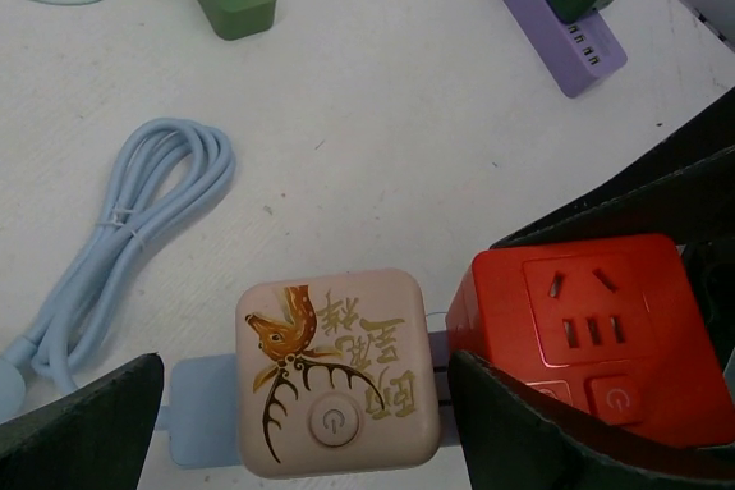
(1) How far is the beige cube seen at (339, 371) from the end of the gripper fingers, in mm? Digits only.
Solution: 15
